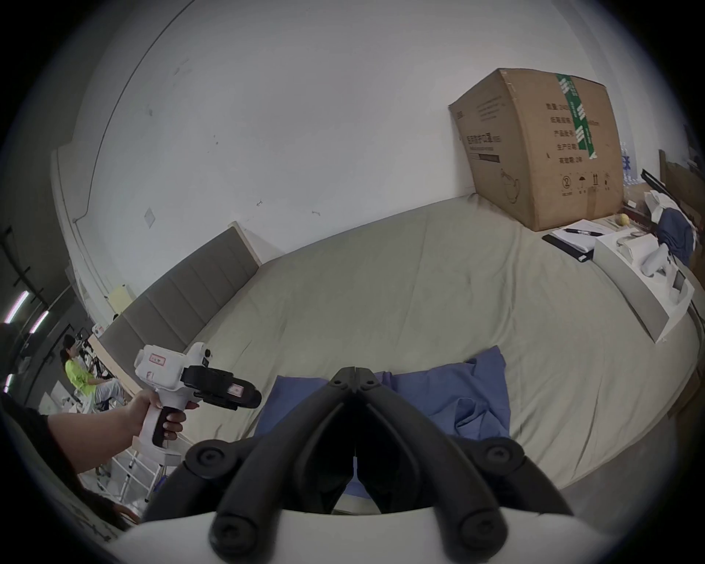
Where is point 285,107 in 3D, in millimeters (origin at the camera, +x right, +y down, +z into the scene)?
(-375, -977, 857)

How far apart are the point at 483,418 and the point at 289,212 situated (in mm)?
1324

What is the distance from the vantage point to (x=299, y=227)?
1.273 meters

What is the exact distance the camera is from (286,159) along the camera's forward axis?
103.8 cm

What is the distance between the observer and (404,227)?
872mm

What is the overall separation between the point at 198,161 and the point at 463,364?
1804 mm

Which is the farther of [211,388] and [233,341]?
[233,341]

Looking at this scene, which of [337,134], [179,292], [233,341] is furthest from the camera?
[337,134]

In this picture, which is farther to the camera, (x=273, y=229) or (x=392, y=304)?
(x=273, y=229)

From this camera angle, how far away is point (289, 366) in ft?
1.447

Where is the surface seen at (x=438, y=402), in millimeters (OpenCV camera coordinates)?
(122, 169, 248)

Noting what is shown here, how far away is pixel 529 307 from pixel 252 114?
1514 millimetres

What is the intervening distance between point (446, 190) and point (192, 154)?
1.733 metres

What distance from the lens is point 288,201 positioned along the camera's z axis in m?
1.187

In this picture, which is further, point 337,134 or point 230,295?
point 230,295

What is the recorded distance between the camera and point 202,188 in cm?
118.8

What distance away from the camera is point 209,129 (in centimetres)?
93.0

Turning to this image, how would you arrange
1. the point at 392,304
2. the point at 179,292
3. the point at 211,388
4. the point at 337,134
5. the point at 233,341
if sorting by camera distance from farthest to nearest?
the point at 337,134
the point at 179,292
the point at 233,341
the point at 392,304
the point at 211,388

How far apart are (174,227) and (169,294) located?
112.1 centimetres

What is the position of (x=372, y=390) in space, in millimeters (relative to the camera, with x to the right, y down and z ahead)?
(9, 47, 83)

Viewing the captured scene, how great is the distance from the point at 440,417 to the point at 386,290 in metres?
0.353

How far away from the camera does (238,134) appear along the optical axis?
3.138 feet

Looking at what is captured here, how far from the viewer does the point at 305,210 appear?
1.205m
